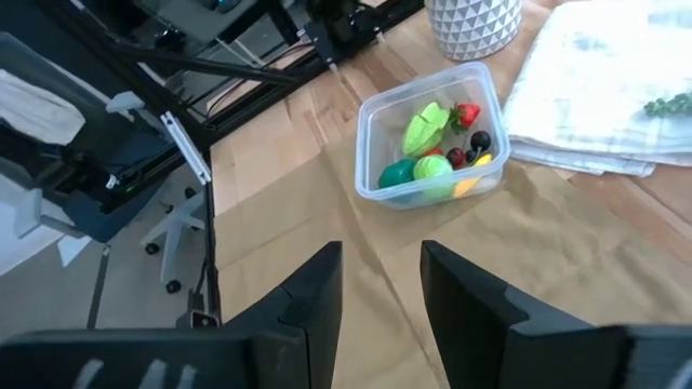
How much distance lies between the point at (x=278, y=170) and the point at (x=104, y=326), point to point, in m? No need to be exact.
about 2.0 meters
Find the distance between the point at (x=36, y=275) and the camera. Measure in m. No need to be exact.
about 2.6 meters
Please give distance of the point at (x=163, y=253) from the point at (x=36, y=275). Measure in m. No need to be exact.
about 1.5 meters
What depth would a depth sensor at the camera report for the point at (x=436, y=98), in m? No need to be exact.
about 0.5 meters
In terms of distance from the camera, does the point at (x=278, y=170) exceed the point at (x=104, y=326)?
no
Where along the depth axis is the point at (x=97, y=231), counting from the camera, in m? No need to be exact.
about 1.4 meters
